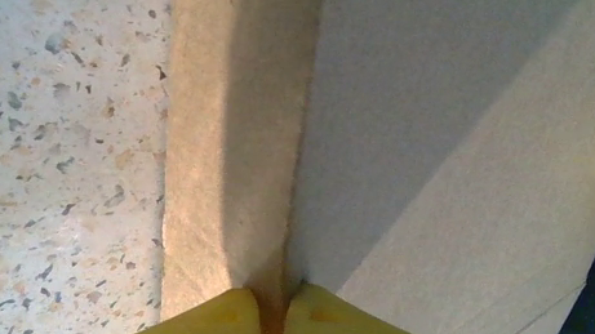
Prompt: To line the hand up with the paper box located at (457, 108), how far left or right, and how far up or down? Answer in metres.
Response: right by 0.038; up by 0.031

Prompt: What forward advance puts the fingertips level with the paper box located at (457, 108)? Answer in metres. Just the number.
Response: 0.027

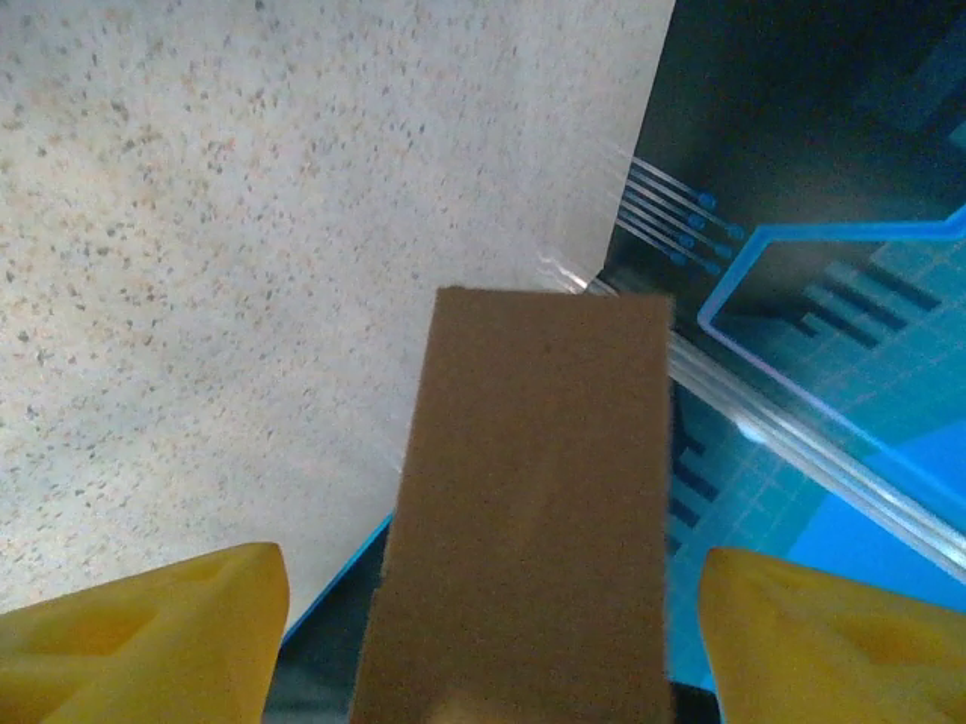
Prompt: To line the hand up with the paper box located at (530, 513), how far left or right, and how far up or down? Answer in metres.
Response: right by 0.006; up by 0.013

